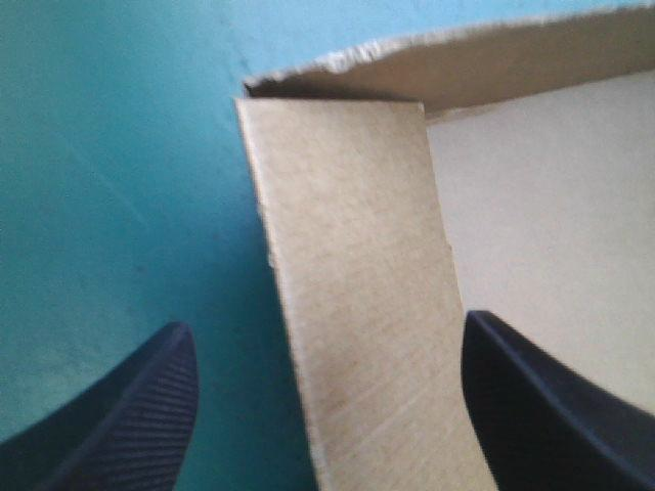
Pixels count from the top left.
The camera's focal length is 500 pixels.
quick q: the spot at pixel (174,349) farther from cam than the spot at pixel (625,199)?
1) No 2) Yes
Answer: 1)
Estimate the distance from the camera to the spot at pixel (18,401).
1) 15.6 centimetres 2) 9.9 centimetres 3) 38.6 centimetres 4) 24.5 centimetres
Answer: 4)
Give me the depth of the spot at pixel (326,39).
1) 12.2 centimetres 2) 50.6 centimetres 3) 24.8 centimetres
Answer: 3)
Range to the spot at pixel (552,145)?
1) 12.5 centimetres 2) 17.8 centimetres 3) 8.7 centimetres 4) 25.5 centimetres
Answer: 4)
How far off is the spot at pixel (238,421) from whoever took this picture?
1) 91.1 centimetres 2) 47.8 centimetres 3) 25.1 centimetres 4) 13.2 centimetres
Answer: 3)
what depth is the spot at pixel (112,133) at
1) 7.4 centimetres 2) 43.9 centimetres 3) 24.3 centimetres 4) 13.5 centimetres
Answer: 3)
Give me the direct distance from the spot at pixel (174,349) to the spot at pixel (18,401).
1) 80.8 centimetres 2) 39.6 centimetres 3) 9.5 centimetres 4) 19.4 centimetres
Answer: 4)
